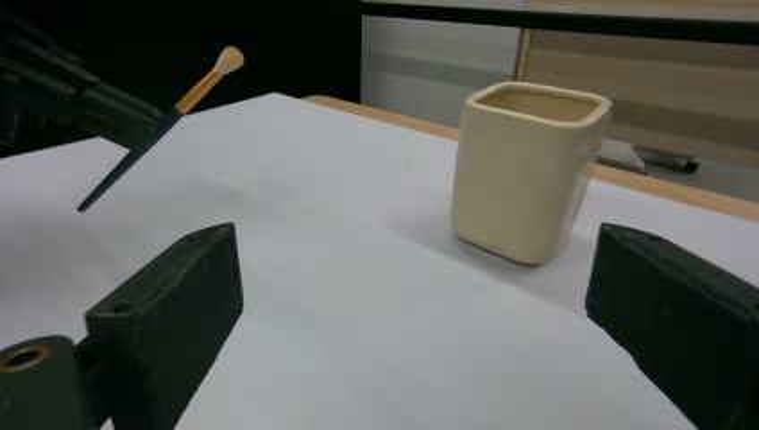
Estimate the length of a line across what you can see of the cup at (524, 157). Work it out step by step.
Physical size ≈ 12.8 cm
Edge pixels: (500, 254), (542, 86)
Size in the image = √((542 − 500)² + (254 − 86)²) = 173 px
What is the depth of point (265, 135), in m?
0.506
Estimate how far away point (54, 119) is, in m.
0.217
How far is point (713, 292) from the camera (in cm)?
6.6
